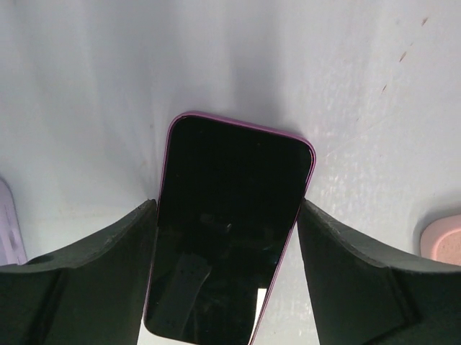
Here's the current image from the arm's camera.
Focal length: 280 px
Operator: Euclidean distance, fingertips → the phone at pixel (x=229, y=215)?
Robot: 0.3 in.
